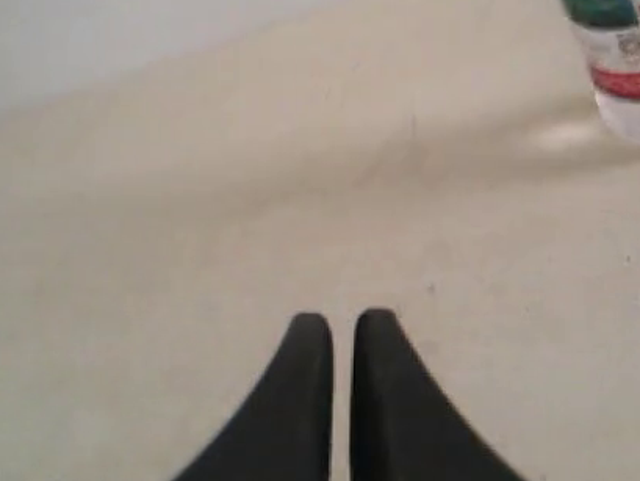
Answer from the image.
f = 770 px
In the real scene, the spot at column 271, row 135 and the spot at column 207, row 206 are separated by 74 millimetres, point to point.
The camera sees the spot at column 559, row 213 at a depth of 372 millimetres.
In this image, the depth of the spot at column 207, row 206 is roughly 535 millimetres.
Measured from the camera, the spot at column 617, row 331 is 312 millimetres away.
